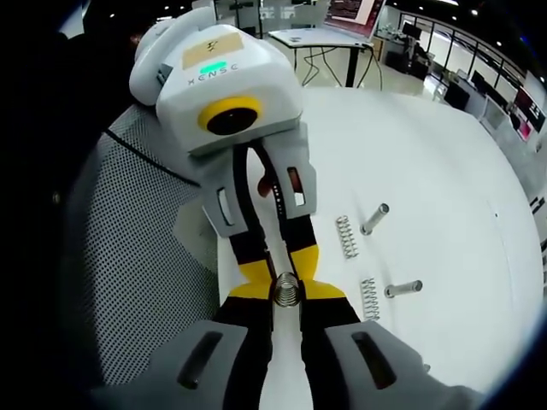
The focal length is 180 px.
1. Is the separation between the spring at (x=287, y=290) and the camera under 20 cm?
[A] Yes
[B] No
[A]
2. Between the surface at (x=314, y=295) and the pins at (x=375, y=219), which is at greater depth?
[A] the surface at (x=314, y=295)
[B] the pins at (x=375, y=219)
[B]
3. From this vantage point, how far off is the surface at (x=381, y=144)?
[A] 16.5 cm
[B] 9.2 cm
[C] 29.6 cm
[C]
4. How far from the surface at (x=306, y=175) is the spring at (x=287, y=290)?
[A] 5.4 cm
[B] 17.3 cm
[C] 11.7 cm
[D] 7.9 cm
[D]
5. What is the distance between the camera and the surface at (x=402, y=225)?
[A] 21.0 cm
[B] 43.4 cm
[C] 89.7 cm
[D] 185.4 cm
[A]
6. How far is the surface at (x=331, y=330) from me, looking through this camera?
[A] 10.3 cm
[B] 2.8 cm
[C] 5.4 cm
[C]
